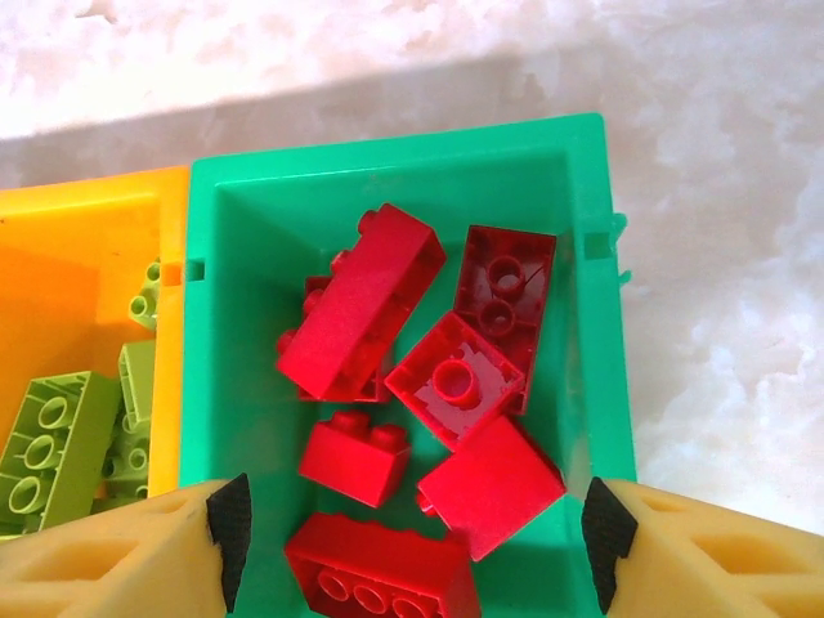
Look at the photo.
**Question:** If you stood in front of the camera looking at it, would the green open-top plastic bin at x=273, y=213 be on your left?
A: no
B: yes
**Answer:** A

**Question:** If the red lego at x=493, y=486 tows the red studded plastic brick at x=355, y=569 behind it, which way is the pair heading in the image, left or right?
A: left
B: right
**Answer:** B

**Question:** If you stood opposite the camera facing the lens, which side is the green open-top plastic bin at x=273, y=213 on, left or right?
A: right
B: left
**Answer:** A

